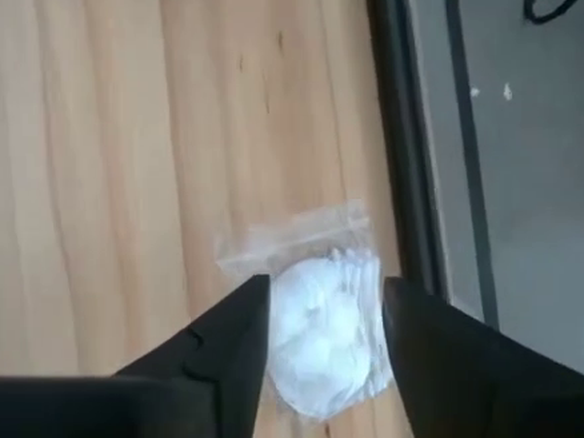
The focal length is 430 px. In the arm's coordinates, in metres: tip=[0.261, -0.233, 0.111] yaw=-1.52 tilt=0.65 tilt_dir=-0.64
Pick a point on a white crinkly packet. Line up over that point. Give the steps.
White crinkly packet: at (324, 325)
Spot straight below the gripper: (209, 281)
Offset right in the picture ≈ 0.062 m
Offset up in the picture ≈ -0.023 m
Picture right, in the arm's axes = (cos(yaw), sin(yaw)) = (cos(-1.52), sin(-1.52)) = (0.051, -0.999)
Picture up, in the arm's axes = (-sin(yaw), cos(yaw)) = (0.999, 0.051)
Move = offset right × picture right + offset up × picture up = 0.062 × (0.051, -0.999) + (-0.023) × (0.999, 0.051) = (-0.020, -0.063) m
Goal = tip + move = (0.261, -0.233) + (-0.020, -0.063) = (0.241, -0.296) m
Length of the move = √((-0.020)² + (-0.063)²) = 0.066 m
Lined up before moving (within 0.02 m)? 0.066 ≥ 0.02, so no
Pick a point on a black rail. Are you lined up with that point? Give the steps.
Black rail: at (402, 134)
Spot straight below the gripper: (209, 281)
Offset right in the picture ≈ 0.111 m
Offset up in the picture ≈ 0.087 m
Picture right, in the arm's axes = (cos(yaw), sin(yaw)) = (cos(-1.52), sin(-1.52)) = (0.051, -0.999)
Picture up, in the arm's axes = (-sin(yaw), cos(yaw)) = (0.999, 0.051)
Move = offset right × picture right + offset up × picture up = 0.111 × (0.051, -0.999) + 0.087 × (0.999, 0.051) = (0.093, -0.106) m
Goal = tip + move = (0.261, -0.233) + (0.093, -0.106) = (0.354, -0.339) m
Length of the move = √(0.093² + (-0.106)²) = 0.141 m
Lined up (within 0.02 m)? 0.141 ≥ 0.02, so no
